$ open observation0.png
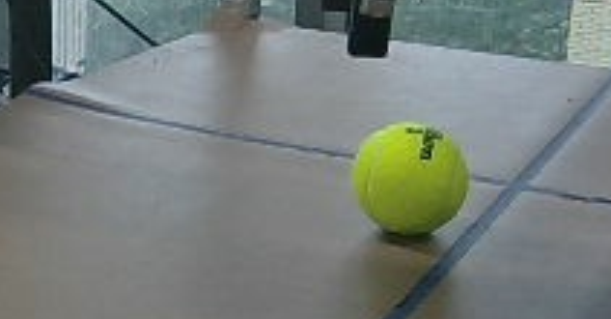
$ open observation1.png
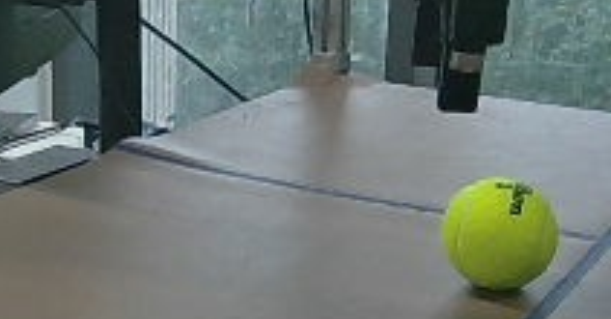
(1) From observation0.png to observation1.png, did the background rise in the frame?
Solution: No.
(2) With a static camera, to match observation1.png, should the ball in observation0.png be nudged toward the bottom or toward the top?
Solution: Toward the bottom.
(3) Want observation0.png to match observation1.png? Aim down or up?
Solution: Up.
